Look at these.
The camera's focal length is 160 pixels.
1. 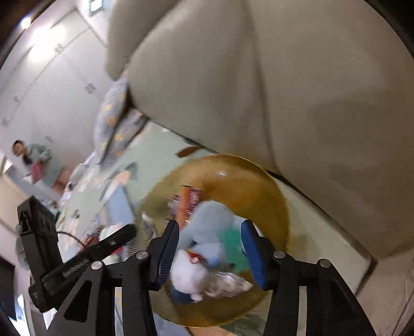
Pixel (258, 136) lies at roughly 23 centimetres from the camera.
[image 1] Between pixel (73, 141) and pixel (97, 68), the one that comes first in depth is pixel (97, 68).
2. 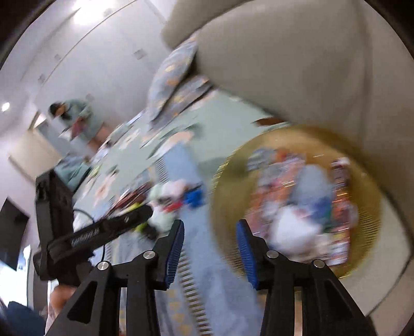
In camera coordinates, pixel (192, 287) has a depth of 24 centimetres.
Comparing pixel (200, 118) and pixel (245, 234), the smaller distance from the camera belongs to pixel (245, 234).
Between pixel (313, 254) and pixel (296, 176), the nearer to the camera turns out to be pixel (313, 254).
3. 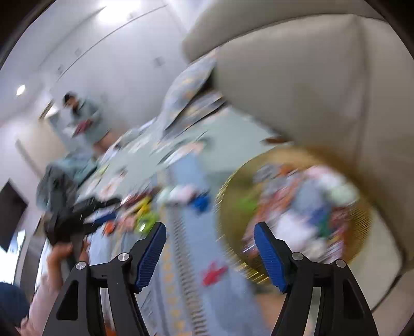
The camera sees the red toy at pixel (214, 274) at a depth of 27 centimetres.
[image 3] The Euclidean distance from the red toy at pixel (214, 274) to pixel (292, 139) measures 41 centimetres.
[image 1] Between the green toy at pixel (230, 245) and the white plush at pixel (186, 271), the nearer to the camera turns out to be the white plush.
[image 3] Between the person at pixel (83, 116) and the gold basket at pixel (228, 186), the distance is 202 centimetres.
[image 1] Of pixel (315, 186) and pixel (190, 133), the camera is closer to pixel (315, 186).
